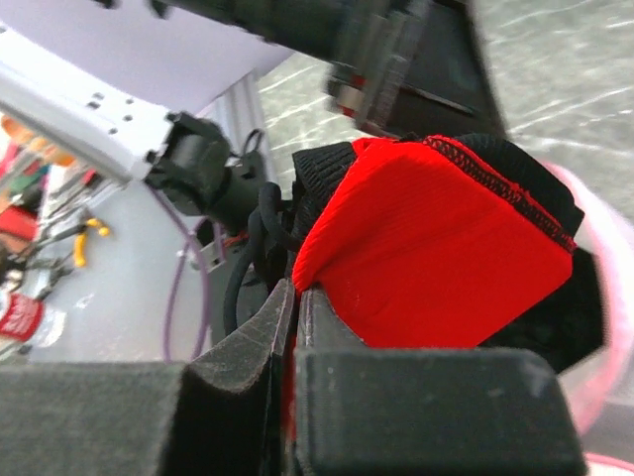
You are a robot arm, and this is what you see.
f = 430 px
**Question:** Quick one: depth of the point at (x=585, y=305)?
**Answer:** 25.4 cm

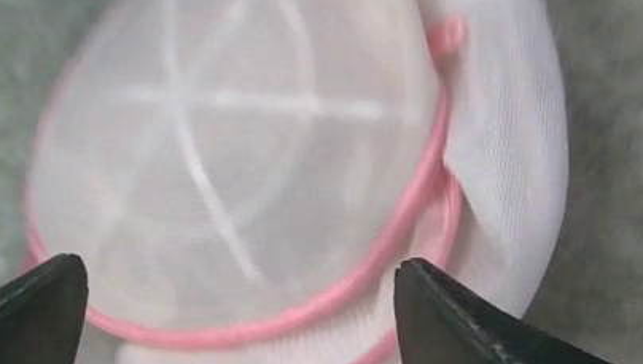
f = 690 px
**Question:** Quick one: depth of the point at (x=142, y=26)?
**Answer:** 23.2 cm

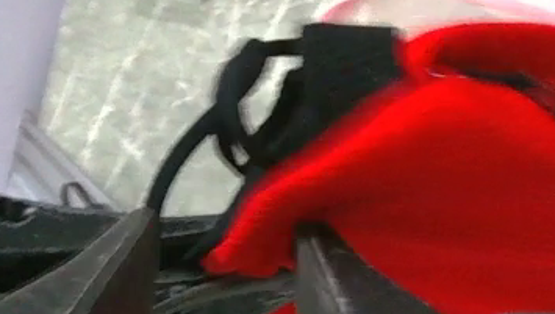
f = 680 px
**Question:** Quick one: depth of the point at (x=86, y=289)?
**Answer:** 9.4 cm

